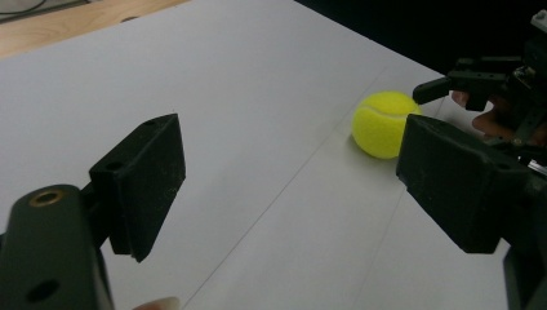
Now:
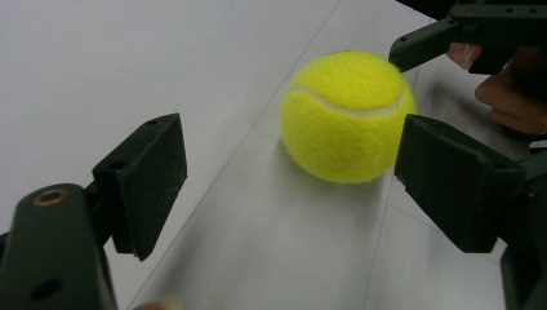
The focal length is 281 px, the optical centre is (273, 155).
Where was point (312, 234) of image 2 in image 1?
[366, 182]
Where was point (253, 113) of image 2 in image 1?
[334, 122]
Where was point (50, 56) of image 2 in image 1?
[237, 87]
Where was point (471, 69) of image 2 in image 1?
[467, 106]
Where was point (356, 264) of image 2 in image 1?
[390, 199]
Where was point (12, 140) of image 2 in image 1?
[228, 121]
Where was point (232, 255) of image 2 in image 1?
[326, 182]
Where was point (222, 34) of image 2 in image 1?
[316, 81]
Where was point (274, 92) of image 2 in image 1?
[345, 113]
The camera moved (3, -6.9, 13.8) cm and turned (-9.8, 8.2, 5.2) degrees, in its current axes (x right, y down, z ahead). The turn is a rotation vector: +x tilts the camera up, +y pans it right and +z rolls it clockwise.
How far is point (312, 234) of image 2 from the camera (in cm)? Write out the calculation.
Match in image 1: (366, 182)
Lens distortion: small
Without the rotation = (366, 182) rotated by (9.8, -8.2, -5.2) degrees = (323, 127)
Disparity in y = 127 − 234 = -107 px
Pixels from centre = 127 − 155 = -28 px
Depth = (focal length × move down − pixels from centre × move ahead) ÷ disparity = (281 × (-6.9) − (-28) × 13.8) ÷ (-107) = (-1938.9 − (-386.4)) ÷ (-107) = -1552.5 ÷ (-107) = 14.5 cm
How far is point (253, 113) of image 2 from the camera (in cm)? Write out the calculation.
Match in image 1: (334, 122)
Lens distortion: small
Without the rotation = (334, 122) rotated by (9.8, -8.2, -5.2) degrees = (289, 69)
Disparity in y = 69 − 113 = -44 px
Pixels from centre = 69 − 155 = -86 px
Depth = (focal length × move down − pixels from centre × move ahead) ÷ disparity = (281 × (-6.9) − (-86) × 13.8) ÷ (-44) = (-1938.9 − (-1186.8)) ÷ (-44) = -752.1 ÷ (-44) = 17.1 cm
